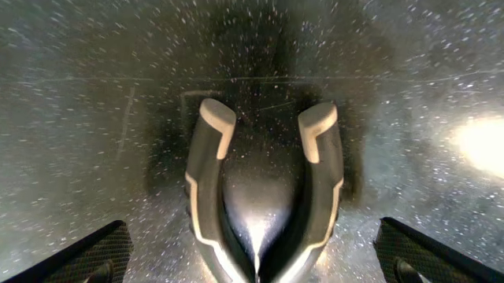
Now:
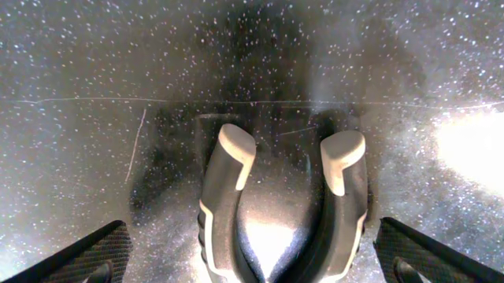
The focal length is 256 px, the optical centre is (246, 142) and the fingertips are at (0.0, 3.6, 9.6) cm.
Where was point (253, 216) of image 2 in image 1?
[239, 190]
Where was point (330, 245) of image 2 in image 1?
[310, 213]
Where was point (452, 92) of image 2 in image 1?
[420, 65]
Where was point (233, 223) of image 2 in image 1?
[217, 193]
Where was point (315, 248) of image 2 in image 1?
[298, 219]
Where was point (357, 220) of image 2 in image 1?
[334, 187]
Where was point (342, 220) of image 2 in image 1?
[319, 187]
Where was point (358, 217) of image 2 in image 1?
[334, 184]
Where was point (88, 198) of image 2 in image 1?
[83, 175]
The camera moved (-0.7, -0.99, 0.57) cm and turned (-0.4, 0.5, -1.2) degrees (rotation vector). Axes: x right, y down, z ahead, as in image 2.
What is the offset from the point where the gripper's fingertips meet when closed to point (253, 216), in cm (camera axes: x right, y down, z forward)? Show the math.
In image 1: (239, 190)
Lens distortion: small
Without the rotation = (239, 190) rotated by (0.4, -0.5, 1.2) degrees = (236, 188)
Disparity in y = 188 − 216 = -28 px
Pixels from centre = 188 − 142 = 46 px
Depth = (focal length × move down − pixels from centre × move ahead) / disparity = (256 × (-0.99) − 46 × 0.57) / (-28) = (-253.44 − 26.22) / (-28) = -279.66 / (-28) = 10.0 cm
Right of the camera = (x − centre x) × depth / focal length = (253 − 246) × 10.0 / 256 = 0.3 cm
Down from the camera = (y − centre y) × depth / focal length = (216 − 142) × 10.0 / 256 = 2.9 cm
From the fingertips = (right, down, depth) − fingertips = (0.3, 2.9, 10.0) − (0.0, 3.6, 9.6) = (0.3, -0.7, 0.4) cm
Between the fingers? maybe
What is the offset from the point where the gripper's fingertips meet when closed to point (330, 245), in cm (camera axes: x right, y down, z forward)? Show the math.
In image 1: (310, 213)
Lens distortion: small
Without the rotation = (310, 213) rotated by (0.4, -0.5, 1.2) degrees = (306, 212)
Disparity in y = 212 − 245 = -33 px
Pixels from centre = 212 − 142 = 70 px
Depth = (focal length × move down − pixels from centre × move ahead) / disparity = (256 × (-0.99) − 70 × 0.57) / (-33) = (-253.44 − 39.9) / (-33) = -293.34 / (-33) = 8.9 cm
Right of the camera = (x − centre x) × depth / focal length = (330 − 246) × 8.9 / 256 = 2.9 cm
Down from the camera = (y − centre y) × depth / focal length = (245 − 142) × 8.9 / 256 = 3.6 cm
From the fingertips = (right, down, depth) − fingertips = (2.9, 3.6, 8.9) − (0.0, 3.6, 9.6) = (2.9, 0.0, -0.7) cm
Between the fingers? maybe
